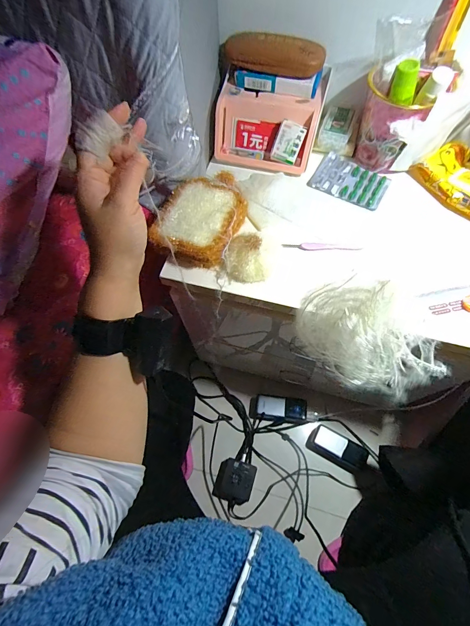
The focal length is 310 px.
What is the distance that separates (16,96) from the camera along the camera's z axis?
0.320m

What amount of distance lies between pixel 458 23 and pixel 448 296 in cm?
36.5

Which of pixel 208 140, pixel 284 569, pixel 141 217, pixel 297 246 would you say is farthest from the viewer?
pixel 208 140

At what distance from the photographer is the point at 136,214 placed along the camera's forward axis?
28.8 centimetres

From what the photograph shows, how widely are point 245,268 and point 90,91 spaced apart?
0.292m

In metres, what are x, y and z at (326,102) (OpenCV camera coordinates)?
(0.162, -0.373, 0.546)

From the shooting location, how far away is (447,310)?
0.420 metres

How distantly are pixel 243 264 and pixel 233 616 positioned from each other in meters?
0.353

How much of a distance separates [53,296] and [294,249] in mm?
353

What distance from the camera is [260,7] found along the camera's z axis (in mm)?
480

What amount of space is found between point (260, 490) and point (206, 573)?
582mm

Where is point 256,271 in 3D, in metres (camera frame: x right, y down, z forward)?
(0.030, -0.059, 0.440)

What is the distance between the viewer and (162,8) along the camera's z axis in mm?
314

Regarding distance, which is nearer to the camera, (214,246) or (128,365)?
(128,365)

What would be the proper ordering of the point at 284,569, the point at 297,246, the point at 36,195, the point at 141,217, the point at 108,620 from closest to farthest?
the point at 108,620, the point at 284,569, the point at 141,217, the point at 36,195, the point at 297,246

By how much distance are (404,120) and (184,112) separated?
31.2 centimetres

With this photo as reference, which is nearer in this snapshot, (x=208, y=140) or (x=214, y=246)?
(x=214, y=246)

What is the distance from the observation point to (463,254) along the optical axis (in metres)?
0.457

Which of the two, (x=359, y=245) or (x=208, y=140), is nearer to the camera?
(x=359, y=245)

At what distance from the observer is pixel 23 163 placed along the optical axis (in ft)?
1.173

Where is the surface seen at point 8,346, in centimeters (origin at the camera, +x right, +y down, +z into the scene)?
(-30.2, 4.5, 41.2)

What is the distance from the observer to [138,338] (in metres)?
0.317

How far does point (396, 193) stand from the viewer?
0.511 m
